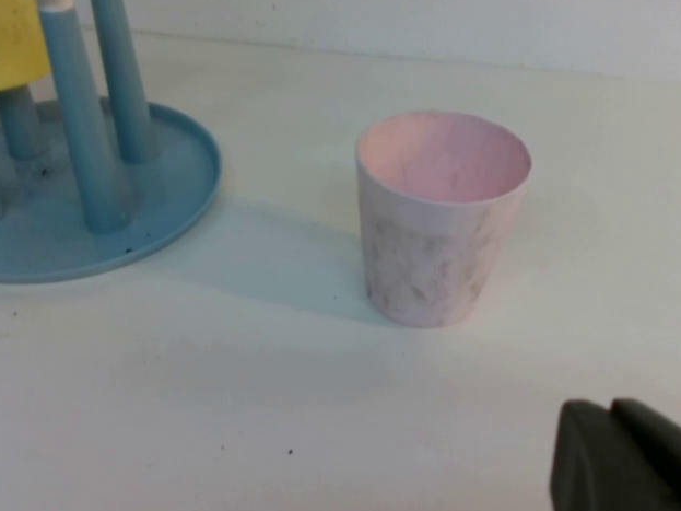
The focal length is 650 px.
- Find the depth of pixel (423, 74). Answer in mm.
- About 561 millimetres from the camera.
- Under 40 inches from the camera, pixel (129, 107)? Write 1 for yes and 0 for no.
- 1
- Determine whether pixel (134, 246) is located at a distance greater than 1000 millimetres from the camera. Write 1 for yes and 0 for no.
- 0
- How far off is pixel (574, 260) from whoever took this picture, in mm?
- Roughly 384 millimetres from the viewpoint.
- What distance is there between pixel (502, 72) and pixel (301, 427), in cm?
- Roughly 38.8 centimetres in a straight line.
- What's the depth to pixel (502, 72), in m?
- Depth: 0.563 metres.
